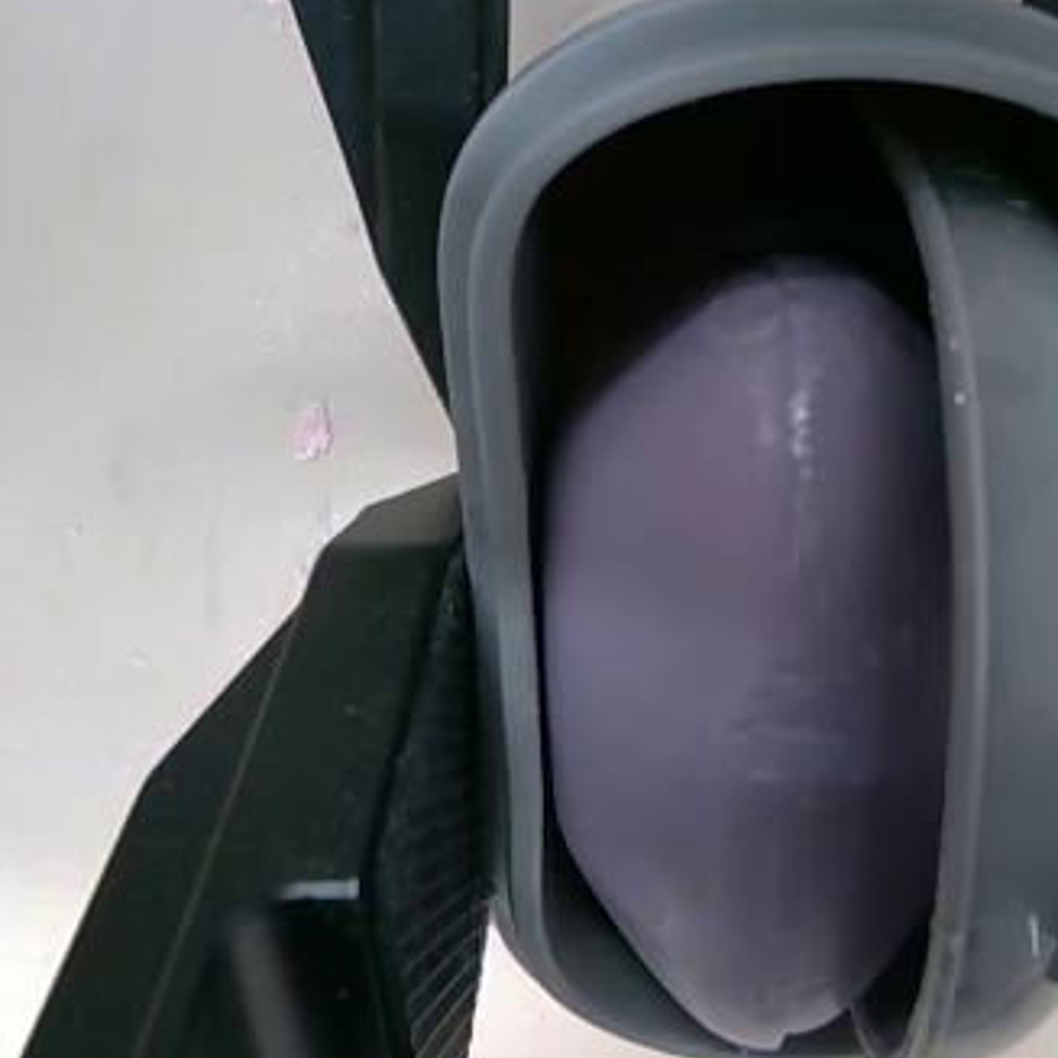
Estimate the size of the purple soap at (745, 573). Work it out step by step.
Real size ≈ 4.2 cm
Edges: (745, 273), (745, 1046)
Size in pixels = 1046 - 273 = 773 px
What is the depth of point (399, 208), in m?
0.074
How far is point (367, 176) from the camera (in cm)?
7.6
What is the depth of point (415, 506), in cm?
7.8
